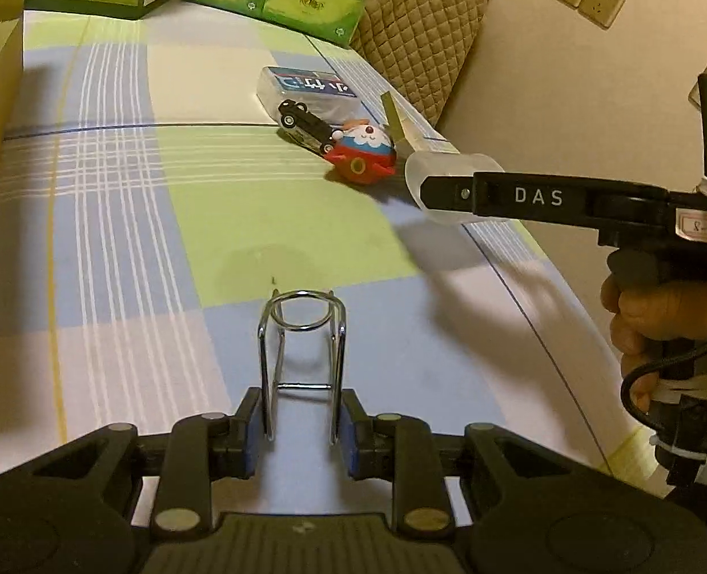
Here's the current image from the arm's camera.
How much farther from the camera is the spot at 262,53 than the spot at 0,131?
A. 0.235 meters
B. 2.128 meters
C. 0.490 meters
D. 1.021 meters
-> A
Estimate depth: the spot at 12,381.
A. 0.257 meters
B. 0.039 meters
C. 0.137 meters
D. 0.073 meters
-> C
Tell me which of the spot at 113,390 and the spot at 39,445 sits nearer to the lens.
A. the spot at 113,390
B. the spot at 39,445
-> B
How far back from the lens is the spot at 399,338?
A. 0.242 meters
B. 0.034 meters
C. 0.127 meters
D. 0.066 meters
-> A
